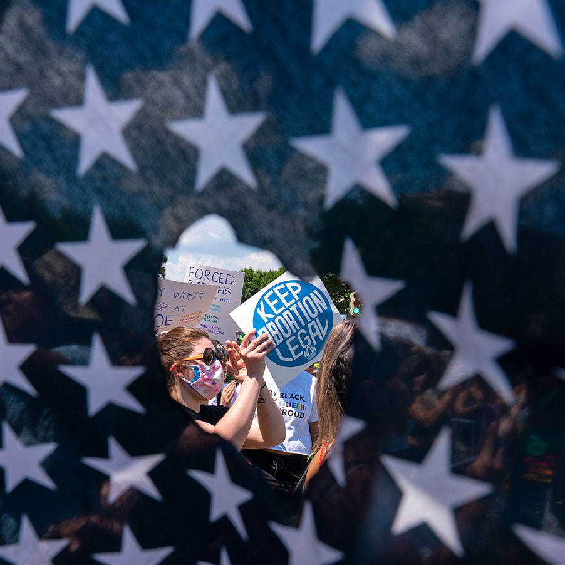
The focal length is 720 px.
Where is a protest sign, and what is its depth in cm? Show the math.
Pixel: (290, 322)
Edge pixels: (289, 274), (290, 380)
Apparent size = sqrt((290 - 289)^2 + (380 - 274)^2) = 106 px
True size ≈ 49.5 cm
Distance = focal length * true size / apparent size = 720 * 49.5 / 106 = 336.2 cm
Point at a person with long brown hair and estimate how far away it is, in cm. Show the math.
Pixel: (332, 391)
Edge pixels: (304, 485), (344, 321)
Apparent size = sqrt((344 - 304)^2 + (485 - 321)^2) = 169 px
True size ≈ 50.3 cm
Distance = focal length * true size / apparent size = 720 * 50.3 / 169 = 214.3 cm
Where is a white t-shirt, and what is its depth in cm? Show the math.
Pixel: (294, 410)
Edge pixels: (290, 381), (301, 454)
Apparent size = sqrt((301 - 290)^2 + (454 - 381)^2) = 74 px
True size ≈ 32.8 cm
Distance = focal length * true size / apparent size = 720 * 32.8 / 74 = 319.1 cm
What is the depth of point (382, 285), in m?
1.25
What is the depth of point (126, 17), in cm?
131.3
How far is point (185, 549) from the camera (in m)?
1.44
